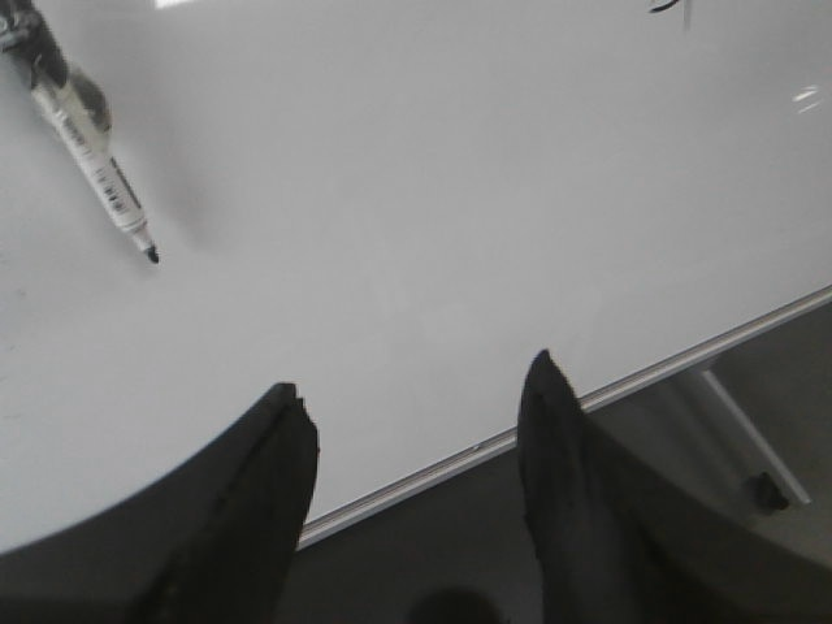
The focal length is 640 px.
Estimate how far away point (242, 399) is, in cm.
40.0
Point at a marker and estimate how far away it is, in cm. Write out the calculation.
Location: (70, 100)
Edges: (64, 141), (108, 112)
Size in the image = √((108 − 64)² + (141 − 112)²) = 53 px
Physical size ≈ 2.4 cm
Depth = focal length × physical size ÷ size in the image = 640 × 2.4 ÷ 53 = 29.0 cm
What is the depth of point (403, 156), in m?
0.386
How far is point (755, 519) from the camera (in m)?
1.198
